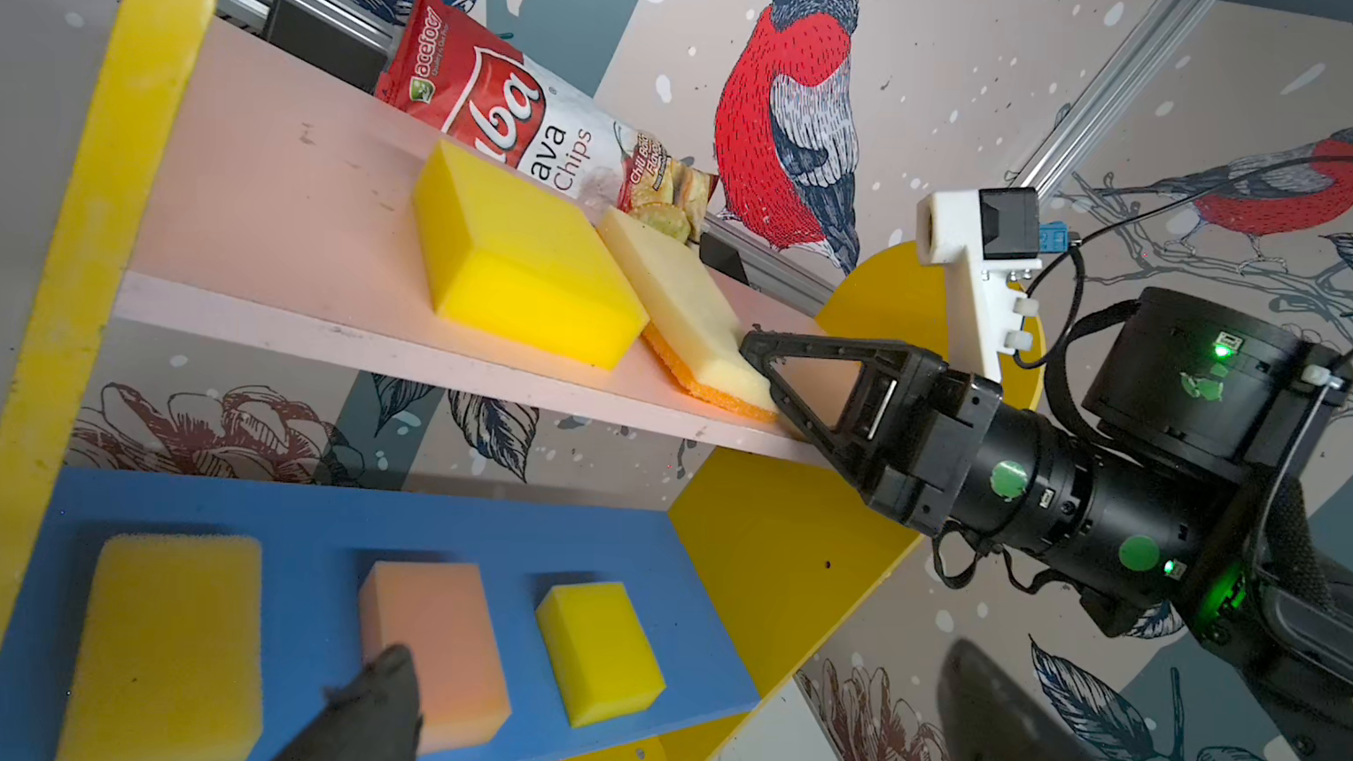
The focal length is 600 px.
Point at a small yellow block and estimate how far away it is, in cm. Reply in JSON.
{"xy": [610, 679], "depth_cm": 41.7}
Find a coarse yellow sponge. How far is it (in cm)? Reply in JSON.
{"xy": [167, 709], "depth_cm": 27.0}
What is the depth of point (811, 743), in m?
0.74
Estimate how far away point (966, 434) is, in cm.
24.0
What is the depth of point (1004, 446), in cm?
25.8
